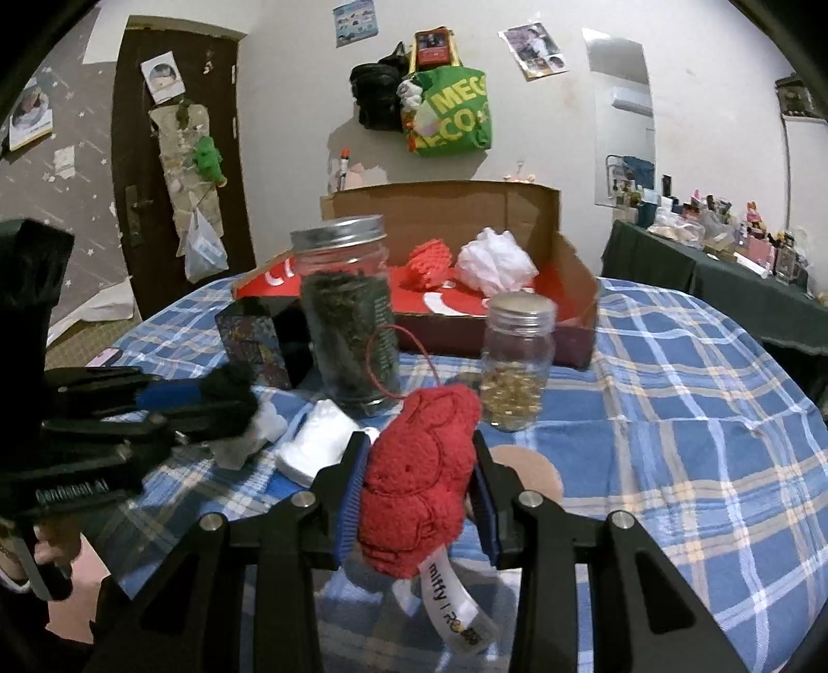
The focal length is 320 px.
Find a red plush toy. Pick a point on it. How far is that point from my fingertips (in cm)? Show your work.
Where the fingertips would meet: at (417, 446), depth ≈ 12.9 cm
Red plush toy: at (420, 464), depth ≈ 9.1 cm
Forward = object depth - fingertip depth = 9.1 - 12.9 = -3.8 cm
Right of the fingertips ≈ 0.1 cm
Down from the fingertips ≈ -0.5 cm
Distance = √(forward² + right² + down²) = √((-3.8)² + 0.1² + (-0.5)²) = 3.8 cm
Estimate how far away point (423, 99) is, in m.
0.871
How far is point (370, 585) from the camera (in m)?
0.112
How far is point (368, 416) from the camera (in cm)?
21.0
